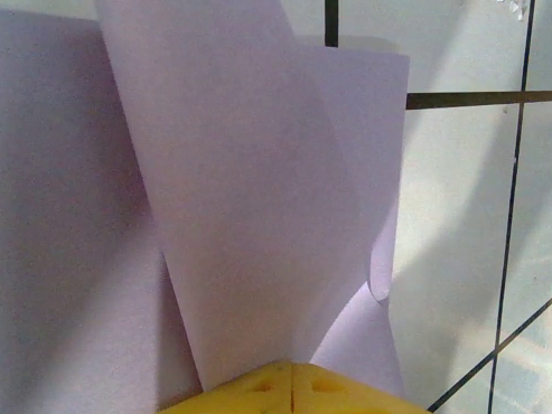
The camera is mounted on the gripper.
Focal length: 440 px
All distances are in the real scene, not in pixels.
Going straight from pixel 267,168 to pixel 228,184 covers 0.009 m.
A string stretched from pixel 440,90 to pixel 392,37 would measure 0.025 m.
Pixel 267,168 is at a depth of 0.081 m.
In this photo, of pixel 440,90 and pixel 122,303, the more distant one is pixel 440,90.
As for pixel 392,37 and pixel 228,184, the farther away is pixel 392,37.
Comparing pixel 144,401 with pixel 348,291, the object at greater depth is pixel 348,291.
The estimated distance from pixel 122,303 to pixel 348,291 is 0.055 m.
